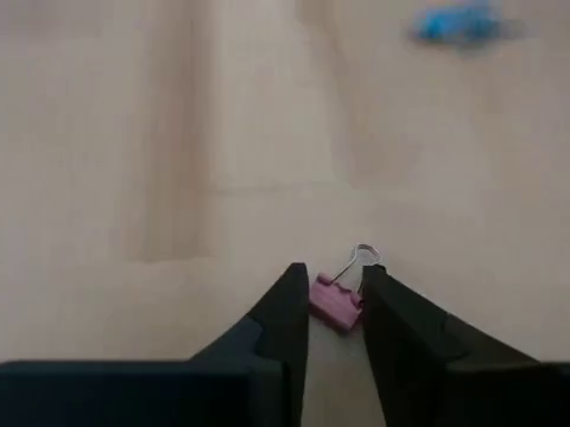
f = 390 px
Q1. Where along the depth axis is the small pink binder clip located at (337,300), counting from the camera?
A1. 103mm or so.

Q2. 58mm: is the surface at (244,276) farther than that from the camera?
A2. Yes.

Q3. Can you tell how far the surface at (367,121) is from the camera?
A3. The depth is 129mm.

Q4. What's the straight distance from the small pink binder clip located at (337,300) over to the surface at (244,276)?
A4. ~27mm

Q5. What's the distance from my viewpoint to the surface at (461,55)?
A5. It's roughly 141mm from the lens.

